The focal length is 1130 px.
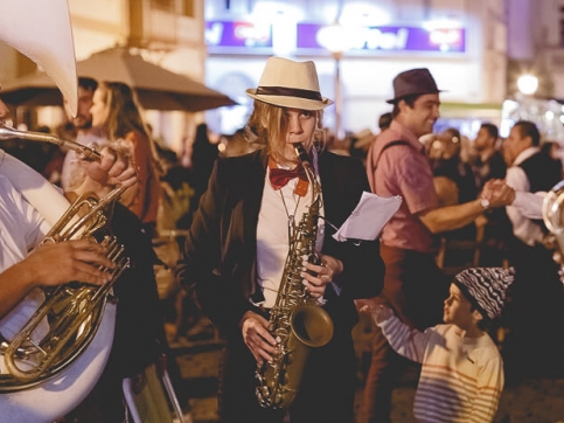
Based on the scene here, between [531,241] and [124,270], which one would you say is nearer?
[124,270]

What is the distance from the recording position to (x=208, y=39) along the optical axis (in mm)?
36064

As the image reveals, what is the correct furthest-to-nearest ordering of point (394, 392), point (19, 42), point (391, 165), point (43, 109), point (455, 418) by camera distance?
point (43, 109), point (394, 392), point (391, 165), point (455, 418), point (19, 42)

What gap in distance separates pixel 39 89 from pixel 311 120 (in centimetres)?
1019

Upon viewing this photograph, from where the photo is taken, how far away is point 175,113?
27794 millimetres

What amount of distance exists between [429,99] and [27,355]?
3.51 meters

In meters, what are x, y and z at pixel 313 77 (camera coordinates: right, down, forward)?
(0.12, -0.51, 4.33)

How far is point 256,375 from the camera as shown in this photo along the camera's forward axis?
12.8ft

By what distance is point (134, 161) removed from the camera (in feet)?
21.7

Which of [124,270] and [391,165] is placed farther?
[391,165]

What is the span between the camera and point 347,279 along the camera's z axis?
4066mm

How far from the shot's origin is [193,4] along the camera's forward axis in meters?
29.3

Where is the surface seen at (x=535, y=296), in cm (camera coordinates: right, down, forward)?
(207, 69, 908)

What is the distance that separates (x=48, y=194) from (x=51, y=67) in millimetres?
399

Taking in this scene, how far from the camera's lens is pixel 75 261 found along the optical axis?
9.67 feet

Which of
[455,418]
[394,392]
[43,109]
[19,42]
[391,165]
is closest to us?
[19,42]

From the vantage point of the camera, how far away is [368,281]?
409 centimetres

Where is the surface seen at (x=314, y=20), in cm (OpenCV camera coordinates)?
(106, -614, 3635)

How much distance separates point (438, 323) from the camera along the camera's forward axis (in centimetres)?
555

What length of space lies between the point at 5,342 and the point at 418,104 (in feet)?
11.5

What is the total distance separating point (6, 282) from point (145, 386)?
2056mm

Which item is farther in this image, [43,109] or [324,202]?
[43,109]

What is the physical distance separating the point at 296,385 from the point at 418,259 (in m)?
2.49
